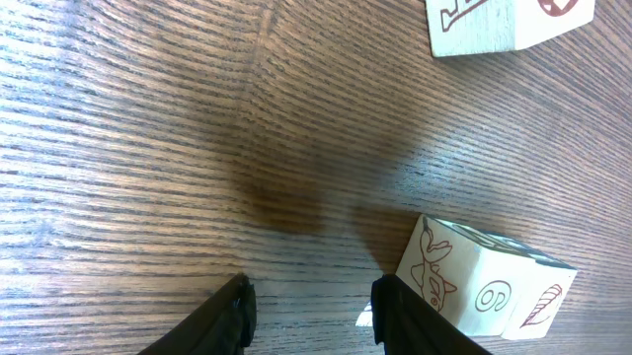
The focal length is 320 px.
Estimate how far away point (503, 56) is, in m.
0.117
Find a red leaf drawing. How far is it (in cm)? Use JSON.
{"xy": [536, 319], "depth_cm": 11.8}
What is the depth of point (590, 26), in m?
0.132
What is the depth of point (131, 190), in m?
0.078
